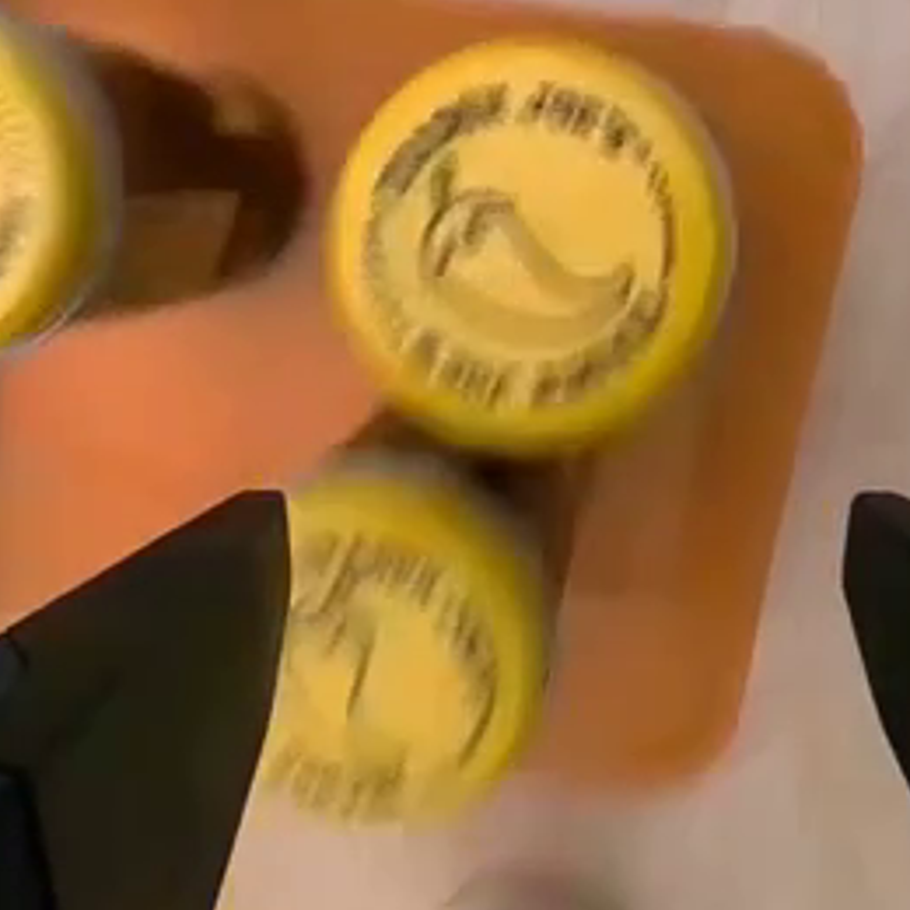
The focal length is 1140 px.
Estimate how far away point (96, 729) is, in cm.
6.5
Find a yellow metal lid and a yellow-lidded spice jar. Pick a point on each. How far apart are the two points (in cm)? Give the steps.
Yellow metal lid: pixel (533, 204), depth ~ 12.8 cm
Yellow-lidded spice jar: pixel (414, 656), depth ~ 13.8 cm
Offset in the image plane ~ 5.5 cm
Depth offset = 13.8 - 12.8 = 1.0 cm
Distance = sqrt(offset in the image plane**2 + depth offset**2) = sqrt(5.5**2 + 1.0**2) = 5.6 cm
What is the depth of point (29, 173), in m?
0.139
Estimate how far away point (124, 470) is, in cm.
26.1
